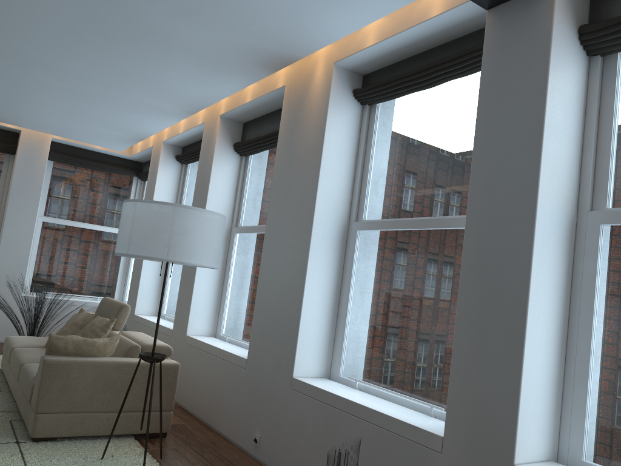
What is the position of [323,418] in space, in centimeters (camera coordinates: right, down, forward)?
(8, 118, 343)

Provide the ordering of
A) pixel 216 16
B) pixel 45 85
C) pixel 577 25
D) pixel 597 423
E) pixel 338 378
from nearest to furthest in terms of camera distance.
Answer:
pixel 597 423 → pixel 577 25 → pixel 216 16 → pixel 338 378 → pixel 45 85

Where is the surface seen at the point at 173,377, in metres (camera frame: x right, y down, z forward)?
(-1.08, 1.14, 4.25)

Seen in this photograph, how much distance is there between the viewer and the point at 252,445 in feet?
13.4

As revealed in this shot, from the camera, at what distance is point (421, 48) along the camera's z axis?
3617 mm

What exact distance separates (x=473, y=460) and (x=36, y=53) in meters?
4.59

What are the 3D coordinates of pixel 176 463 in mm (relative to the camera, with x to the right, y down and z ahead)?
(-924, 1587, 3698)

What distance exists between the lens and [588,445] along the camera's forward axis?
2395mm

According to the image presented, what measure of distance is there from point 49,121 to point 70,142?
1161 mm

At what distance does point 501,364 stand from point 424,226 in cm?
120

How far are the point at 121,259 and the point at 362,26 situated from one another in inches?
258

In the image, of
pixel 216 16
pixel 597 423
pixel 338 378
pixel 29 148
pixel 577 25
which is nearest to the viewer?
pixel 597 423

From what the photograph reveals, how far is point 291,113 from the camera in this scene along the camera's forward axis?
175 inches

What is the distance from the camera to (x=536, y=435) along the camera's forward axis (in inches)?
94.7

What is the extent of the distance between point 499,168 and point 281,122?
234 centimetres

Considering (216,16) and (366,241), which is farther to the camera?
(366,241)

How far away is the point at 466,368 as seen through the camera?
260cm

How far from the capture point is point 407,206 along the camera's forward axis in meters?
3.66

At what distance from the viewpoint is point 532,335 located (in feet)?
7.86

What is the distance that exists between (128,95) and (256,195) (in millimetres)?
1637

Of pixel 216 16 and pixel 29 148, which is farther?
pixel 29 148

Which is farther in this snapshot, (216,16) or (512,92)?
(216,16)

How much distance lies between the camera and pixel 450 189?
11.0ft
